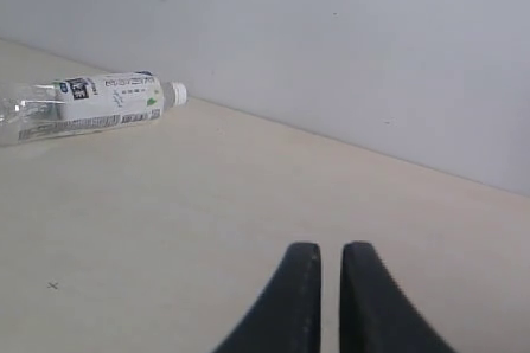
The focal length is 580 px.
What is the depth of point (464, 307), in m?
0.520
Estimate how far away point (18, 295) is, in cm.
44.6
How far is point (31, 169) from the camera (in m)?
0.593
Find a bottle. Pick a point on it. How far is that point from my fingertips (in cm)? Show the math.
Where the fingertips would meet: at (336, 287), depth ≈ 12.0 cm
Bottle: at (85, 104), depth ≈ 63.8 cm
Forward = object depth − fingertip depth = 63.8 − 12.0 = 51.8 cm
Right of the fingertips ≈ -26.5 cm
Down from the fingertips ≈ -5.4 cm
Distance = √(forward² + right² + down²) = √(51.8² + (-26.5)² + (-5.4)²) = 58.4 cm
